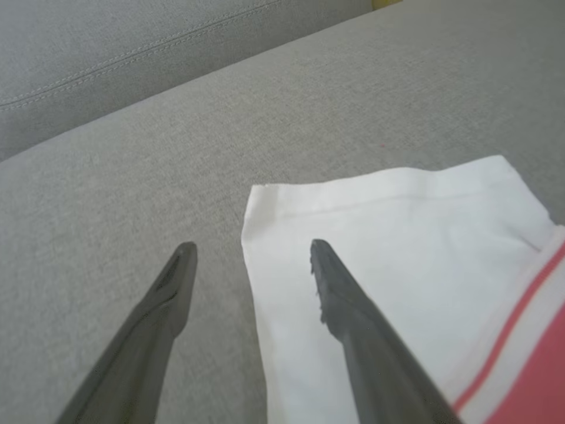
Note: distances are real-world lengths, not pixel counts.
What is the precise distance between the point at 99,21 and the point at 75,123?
0.370 feet

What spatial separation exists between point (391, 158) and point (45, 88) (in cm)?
32.9

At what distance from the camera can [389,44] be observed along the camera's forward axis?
0.234 meters

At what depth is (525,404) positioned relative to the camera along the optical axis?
102 mm

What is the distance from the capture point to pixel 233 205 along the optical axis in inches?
5.87

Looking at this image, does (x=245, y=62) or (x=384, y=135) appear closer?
(x=384, y=135)

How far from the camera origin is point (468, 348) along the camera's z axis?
0.114m

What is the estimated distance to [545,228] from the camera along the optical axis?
0.140 metres

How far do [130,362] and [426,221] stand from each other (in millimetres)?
137

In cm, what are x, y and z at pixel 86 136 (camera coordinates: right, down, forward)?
(-13.6, -5.3, 18.8)

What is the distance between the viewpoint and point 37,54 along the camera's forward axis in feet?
0.883

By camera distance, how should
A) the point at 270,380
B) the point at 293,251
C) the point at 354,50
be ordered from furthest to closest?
1. the point at 354,50
2. the point at 293,251
3. the point at 270,380

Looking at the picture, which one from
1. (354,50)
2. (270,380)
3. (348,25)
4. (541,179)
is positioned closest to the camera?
(270,380)

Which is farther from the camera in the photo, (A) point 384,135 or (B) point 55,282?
(A) point 384,135

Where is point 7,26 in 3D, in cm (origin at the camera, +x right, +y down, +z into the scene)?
(-30.1, -20.7, 28.1)

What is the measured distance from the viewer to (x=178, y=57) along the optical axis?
316 mm

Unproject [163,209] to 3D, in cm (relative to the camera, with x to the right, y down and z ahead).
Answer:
(-6.3, -0.1, 14.8)

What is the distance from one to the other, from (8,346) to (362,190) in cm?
18.4

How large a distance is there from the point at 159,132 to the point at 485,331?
0.659 ft

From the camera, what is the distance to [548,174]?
163 mm

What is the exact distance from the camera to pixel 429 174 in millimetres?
160

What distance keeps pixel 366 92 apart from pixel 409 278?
0.416 ft

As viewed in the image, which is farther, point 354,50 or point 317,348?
point 354,50
